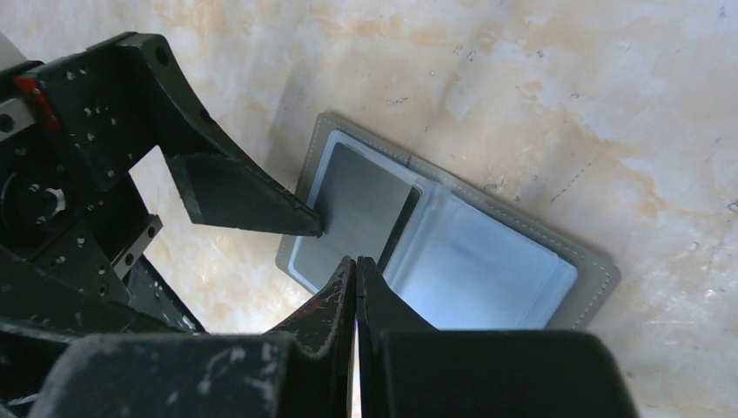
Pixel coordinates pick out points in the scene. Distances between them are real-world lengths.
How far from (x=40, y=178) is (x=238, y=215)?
8.5 cm

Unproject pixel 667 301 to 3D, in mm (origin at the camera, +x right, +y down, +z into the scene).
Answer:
(114, 34, 142)

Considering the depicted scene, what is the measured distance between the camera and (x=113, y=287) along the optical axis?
6.49 inches

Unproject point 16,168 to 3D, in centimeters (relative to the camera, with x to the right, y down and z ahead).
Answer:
(-12.9, -1.6, 13.6)

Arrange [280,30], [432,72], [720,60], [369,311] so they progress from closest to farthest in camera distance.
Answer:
[369,311] → [720,60] → [432,72] → [280,30]

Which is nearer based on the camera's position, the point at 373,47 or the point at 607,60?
the point at 607,60

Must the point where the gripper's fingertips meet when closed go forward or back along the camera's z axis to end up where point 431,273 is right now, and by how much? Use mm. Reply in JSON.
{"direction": "forward", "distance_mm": 42}

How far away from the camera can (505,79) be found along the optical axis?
161 mm

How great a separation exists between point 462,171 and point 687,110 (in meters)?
0.084

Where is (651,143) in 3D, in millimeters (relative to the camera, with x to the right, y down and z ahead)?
(105, -25, 138)

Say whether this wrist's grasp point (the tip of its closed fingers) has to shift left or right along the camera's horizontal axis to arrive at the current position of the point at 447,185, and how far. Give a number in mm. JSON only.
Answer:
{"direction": "right", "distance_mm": 42}

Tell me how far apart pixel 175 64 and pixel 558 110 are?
17.3 cm

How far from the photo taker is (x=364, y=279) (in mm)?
115

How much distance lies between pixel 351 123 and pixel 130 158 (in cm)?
10.7

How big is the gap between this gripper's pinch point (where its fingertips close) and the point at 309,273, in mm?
91

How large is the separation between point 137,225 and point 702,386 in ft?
0.848

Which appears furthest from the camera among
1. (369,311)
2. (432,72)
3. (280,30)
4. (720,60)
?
(280,30)

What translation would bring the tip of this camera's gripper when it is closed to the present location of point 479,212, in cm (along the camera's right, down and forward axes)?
(5.5, -2.0, 2.5)

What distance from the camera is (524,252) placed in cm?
16.5

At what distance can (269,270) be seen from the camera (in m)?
0.251

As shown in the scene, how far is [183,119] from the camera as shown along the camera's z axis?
0.574ft

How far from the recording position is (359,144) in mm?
202

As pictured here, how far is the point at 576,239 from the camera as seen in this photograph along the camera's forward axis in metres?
0.155

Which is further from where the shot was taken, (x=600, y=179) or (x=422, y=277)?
(x=422, y=277)

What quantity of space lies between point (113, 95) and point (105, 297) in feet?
0.284

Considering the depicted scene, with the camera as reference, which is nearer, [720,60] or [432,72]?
[720,60]

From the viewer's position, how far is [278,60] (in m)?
0.222
